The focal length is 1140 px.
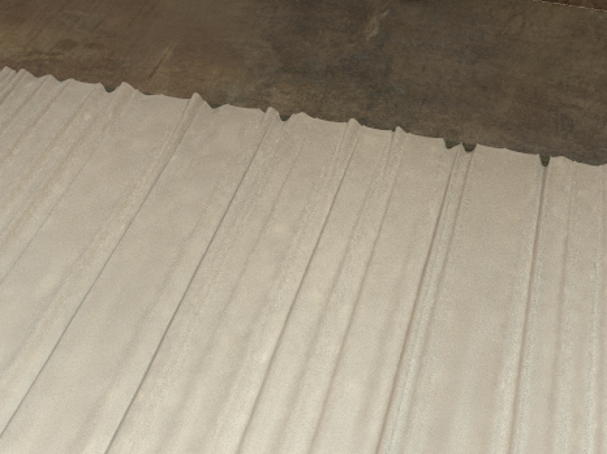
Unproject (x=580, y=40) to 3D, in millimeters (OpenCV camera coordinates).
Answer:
(2492, -1679, 10224)

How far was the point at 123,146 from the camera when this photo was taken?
8401mm

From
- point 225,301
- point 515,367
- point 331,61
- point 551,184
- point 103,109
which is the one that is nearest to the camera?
point 515,367

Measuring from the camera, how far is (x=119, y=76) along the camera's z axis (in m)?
9.51

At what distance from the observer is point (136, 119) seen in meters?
8.69

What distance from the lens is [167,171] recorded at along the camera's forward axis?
26.7ft

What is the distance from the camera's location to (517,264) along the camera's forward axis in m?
7.39

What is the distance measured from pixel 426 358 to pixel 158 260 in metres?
1.87

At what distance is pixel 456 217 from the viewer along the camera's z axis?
780cm

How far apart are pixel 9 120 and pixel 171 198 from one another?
153 cm

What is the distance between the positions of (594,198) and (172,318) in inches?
123

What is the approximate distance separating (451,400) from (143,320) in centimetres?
190

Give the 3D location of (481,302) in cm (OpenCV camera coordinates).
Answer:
(111, 47, 709)

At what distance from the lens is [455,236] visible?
7.61 meters

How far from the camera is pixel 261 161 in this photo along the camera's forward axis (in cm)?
829

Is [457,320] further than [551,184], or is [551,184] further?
[551,184]

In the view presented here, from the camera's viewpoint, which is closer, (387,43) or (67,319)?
(67,319)

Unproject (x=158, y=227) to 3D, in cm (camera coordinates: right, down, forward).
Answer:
(-94, 1, 768)

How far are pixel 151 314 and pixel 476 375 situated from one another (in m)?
1.97

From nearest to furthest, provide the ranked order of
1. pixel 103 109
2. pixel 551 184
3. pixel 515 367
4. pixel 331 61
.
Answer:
1. pixel 515 367
2. pixel 551 184
3. pixel 103 109
4. pixel 331 61

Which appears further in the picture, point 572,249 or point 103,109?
point 103,109

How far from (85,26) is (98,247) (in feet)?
10.7

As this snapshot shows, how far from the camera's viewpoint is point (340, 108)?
9.21 metres
